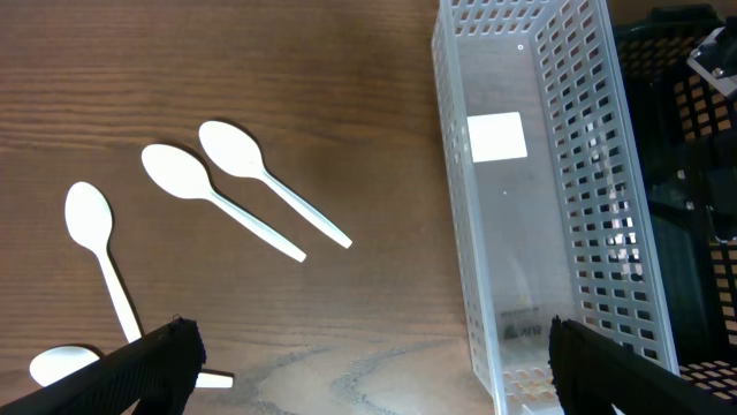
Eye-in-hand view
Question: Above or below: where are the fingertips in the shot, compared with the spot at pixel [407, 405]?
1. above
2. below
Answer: 1. above

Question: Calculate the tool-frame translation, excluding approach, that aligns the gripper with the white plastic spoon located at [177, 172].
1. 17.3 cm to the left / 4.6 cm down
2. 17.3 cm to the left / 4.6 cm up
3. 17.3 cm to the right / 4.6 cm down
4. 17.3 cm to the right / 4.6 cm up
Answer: 1. 17.3 cm to the left / 4.6 cm down

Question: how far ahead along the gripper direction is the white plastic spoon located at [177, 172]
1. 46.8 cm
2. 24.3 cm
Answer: 2. 24.3 cm

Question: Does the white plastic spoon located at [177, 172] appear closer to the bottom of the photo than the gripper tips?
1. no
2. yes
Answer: 1. no

